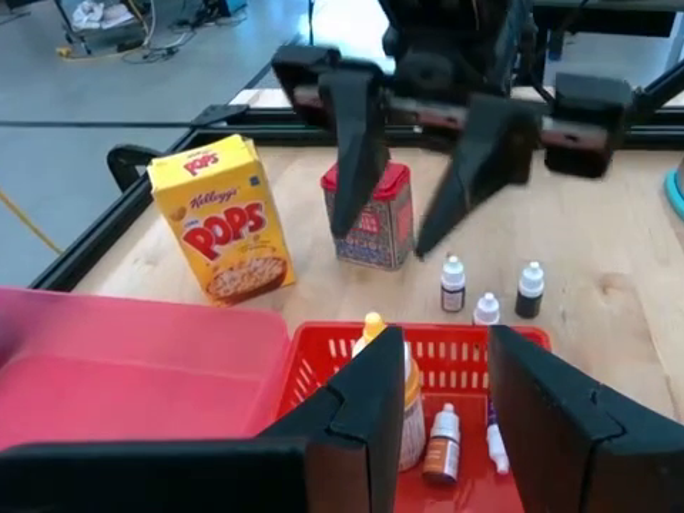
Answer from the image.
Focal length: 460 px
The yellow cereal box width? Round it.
7 centimeters

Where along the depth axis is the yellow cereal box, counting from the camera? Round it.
31 centimeters

